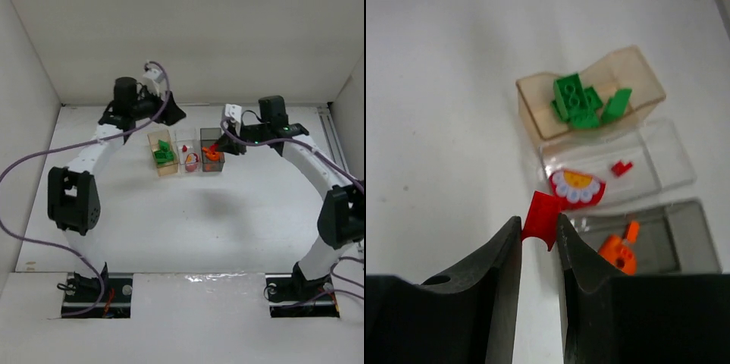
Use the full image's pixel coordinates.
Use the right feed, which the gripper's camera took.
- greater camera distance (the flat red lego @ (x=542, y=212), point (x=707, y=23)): point (x=707, y=23)
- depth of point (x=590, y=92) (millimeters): 400
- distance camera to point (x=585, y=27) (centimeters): 45.0
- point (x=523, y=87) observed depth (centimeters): 34.3
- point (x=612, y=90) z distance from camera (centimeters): 41.8
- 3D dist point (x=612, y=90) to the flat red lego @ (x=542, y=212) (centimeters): 32.7
